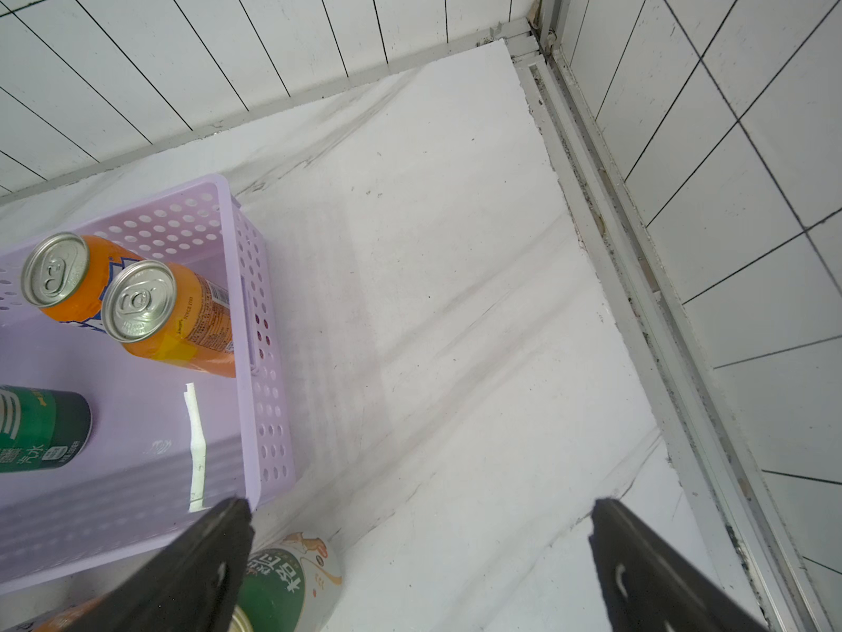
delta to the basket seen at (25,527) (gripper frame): 35.9 cm left, then 21.3 cm down, then 13.9 cm forward
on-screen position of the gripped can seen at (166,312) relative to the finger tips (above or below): above
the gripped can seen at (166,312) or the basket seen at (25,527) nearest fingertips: gripped can
